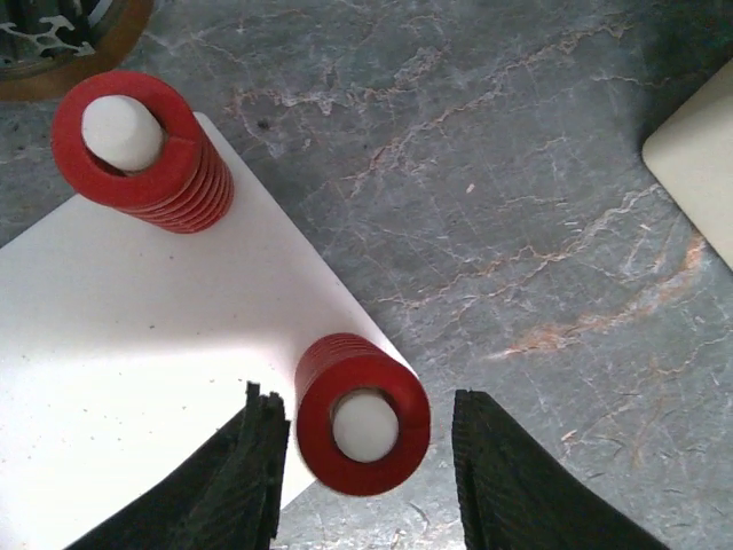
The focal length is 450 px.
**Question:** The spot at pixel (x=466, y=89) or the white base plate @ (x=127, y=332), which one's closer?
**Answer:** The white base plate @ (x=127, y=332)

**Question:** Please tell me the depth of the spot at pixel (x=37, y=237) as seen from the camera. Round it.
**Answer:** 14 centimetres

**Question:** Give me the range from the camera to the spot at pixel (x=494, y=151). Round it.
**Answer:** 18 centimetres

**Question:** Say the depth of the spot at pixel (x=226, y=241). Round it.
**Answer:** 15 centimetres

